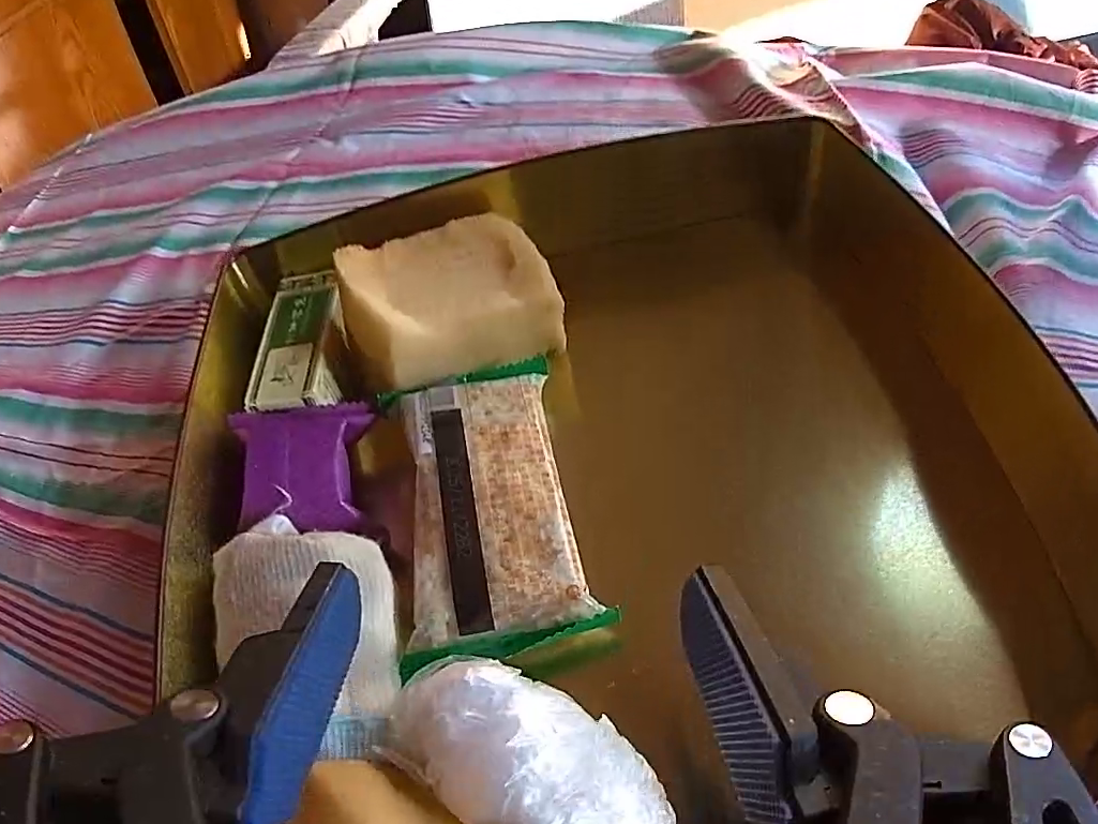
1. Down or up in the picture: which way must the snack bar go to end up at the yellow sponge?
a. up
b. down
a
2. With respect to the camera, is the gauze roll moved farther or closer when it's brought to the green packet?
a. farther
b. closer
a
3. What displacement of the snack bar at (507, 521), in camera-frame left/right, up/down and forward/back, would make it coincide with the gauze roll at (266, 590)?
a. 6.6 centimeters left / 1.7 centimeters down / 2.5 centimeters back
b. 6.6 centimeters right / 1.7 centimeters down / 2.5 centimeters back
a
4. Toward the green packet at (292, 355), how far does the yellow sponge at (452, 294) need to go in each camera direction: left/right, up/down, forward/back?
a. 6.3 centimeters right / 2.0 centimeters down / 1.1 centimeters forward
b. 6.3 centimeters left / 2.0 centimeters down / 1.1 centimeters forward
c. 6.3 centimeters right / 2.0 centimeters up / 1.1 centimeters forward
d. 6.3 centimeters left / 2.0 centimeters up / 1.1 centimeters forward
b
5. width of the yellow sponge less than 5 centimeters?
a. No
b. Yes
a
